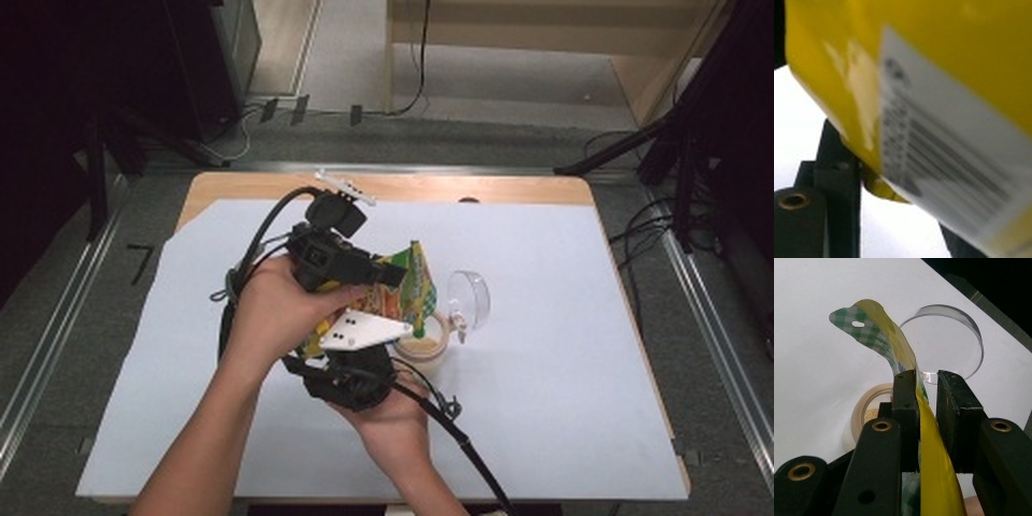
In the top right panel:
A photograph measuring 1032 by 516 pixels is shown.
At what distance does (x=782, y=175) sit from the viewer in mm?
277

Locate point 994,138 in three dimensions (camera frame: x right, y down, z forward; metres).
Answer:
(0.014, 0.001, 0.061)

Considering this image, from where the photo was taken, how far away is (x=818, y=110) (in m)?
0.325

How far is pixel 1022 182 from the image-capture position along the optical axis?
0.063 metres

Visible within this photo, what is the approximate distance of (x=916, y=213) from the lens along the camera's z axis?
9.69 inches

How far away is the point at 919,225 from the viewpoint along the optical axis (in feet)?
0.785

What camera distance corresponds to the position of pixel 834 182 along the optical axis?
0.084m

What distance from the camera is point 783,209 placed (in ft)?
0.238

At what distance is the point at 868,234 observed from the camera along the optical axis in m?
0.239

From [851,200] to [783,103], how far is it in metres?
0.272

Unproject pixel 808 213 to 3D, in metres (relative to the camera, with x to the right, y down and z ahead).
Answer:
(-0.018, 0.016, 0.073)

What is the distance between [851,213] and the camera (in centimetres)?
8.3

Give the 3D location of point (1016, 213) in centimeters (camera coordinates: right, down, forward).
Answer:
(1.7, 1.3, 6.0)
